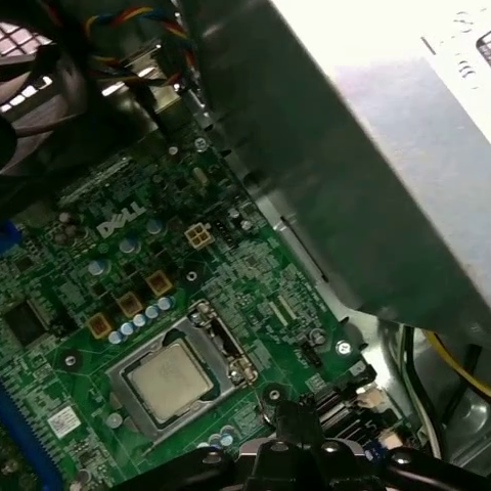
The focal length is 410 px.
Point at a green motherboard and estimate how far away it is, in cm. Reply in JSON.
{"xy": [145, 324], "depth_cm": 20.6}
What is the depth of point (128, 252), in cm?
20.8
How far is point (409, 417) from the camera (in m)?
0.22
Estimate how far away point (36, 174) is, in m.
0.16
